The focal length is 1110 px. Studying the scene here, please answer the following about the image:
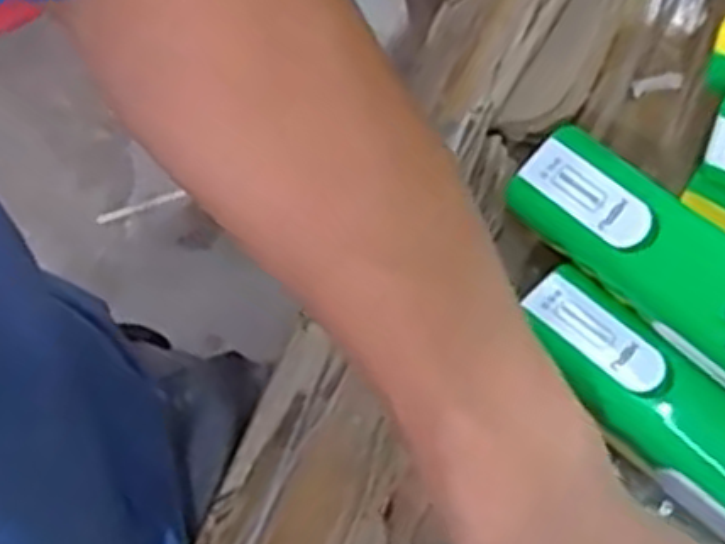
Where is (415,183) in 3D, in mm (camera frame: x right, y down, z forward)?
(17, -27, 336)

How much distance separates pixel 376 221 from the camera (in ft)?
1.07

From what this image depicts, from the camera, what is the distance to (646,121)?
1.541 ft

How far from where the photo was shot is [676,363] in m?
0.39

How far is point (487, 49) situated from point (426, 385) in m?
0.20

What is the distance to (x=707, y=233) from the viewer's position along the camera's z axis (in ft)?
1.25

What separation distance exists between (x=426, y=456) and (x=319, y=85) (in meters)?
0.11

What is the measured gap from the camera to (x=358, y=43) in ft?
1.12

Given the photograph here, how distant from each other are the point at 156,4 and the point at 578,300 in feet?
0.58

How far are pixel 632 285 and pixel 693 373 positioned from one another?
0.127ft

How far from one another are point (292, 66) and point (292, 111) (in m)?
0.01

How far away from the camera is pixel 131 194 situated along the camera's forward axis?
4.488ft

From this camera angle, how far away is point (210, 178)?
13.78 inches

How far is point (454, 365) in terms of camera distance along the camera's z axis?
0.32 metres

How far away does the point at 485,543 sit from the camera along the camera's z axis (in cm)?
31.3

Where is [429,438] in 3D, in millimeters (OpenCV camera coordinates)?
(20, 48, 322)

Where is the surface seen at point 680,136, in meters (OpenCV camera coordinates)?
(0.138, -0.059, 0.468)
